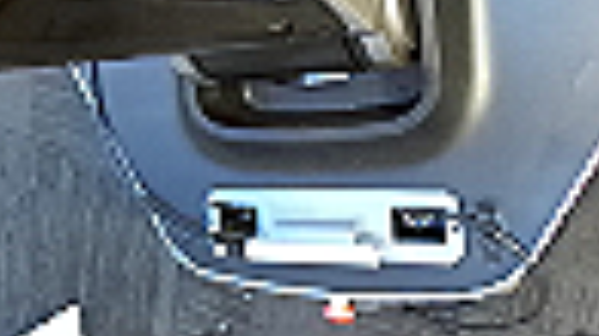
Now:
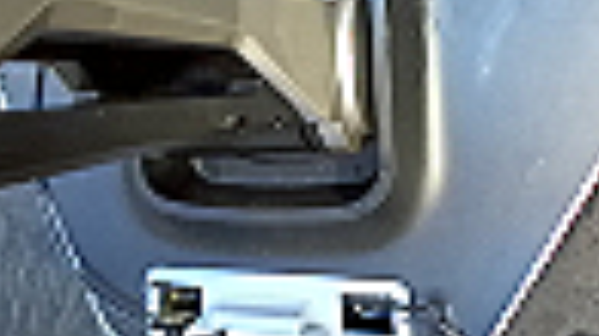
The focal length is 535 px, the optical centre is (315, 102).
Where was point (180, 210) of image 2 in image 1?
[234, 135]
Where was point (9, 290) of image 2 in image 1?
[78, 232]
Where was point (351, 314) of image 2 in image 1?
[401, 224]
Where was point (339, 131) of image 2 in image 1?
[381, 40]
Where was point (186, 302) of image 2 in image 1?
[243, 221]
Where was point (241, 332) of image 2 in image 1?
[298, 244]
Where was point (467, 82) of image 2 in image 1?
out of view
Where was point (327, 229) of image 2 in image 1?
[375, 145]
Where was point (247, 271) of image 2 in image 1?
[300, 190]
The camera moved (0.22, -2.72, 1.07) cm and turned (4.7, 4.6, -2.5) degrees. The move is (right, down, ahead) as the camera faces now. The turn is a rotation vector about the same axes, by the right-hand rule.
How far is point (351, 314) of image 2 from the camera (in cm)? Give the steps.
Same point in image 1: (401, 224)
Lens distortion: small
Corrected for the turn = (401, 224) rotated by (-4.7, -4.6, 2.5) degrees = (352, 273)
Disparity in y = 273 - 314 = -41 px
Pixels from centre = 273 - 102 = 171 px
Depth = (focal length * move down - pixels from centre * move ahead) / disparity = (535 * (-2.72) - 171 * 1.07) / (-41) = (-1455.2 - 182.97) / (-41) = -1638.17 / (-41) = 40.0 cm
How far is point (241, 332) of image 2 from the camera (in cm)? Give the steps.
Same point in image 1: (298, 244)
Lens distortion: small
Corrected for the turn = (298, 244) rotated by (-4.7, -4.6, 2.5) degrees = (246, 291)
Disparity in y = 291 - 332 = -41 px
Pixels from centre = 291 - 102 = 189 px
Depth = (focal length * move down - pixels from centre * move ahead) / disparity = (535 * (-2.72) - 189 * 1.07) / (-41) = (-1455.2 - 202.23) / (-41) = -1657.43 / (-41) = 40.4 cm
